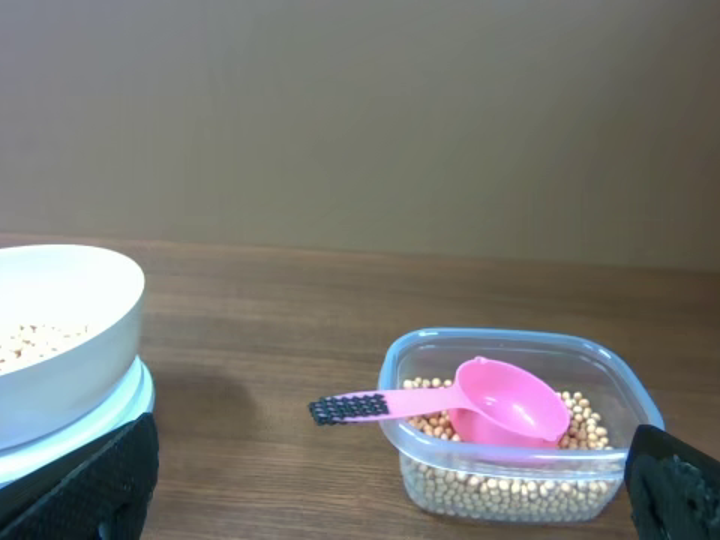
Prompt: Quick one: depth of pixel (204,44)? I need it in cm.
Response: 54.5 cm

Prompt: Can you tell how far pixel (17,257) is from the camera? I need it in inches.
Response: 14.6 in

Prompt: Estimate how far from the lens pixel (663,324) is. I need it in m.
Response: 0.487 m

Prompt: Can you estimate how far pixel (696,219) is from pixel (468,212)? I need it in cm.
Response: 28.9 cm

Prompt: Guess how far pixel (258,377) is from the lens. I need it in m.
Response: 0.404 m

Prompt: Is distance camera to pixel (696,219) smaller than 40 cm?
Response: no

